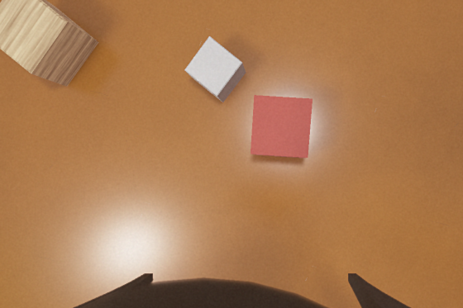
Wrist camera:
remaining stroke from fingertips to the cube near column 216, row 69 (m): 0.111
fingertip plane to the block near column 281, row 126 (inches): 3.9
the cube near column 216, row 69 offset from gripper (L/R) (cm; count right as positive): -3.1
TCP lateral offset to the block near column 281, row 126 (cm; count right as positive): 1.7
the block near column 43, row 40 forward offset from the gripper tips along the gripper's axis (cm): 10.0
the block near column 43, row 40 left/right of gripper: left
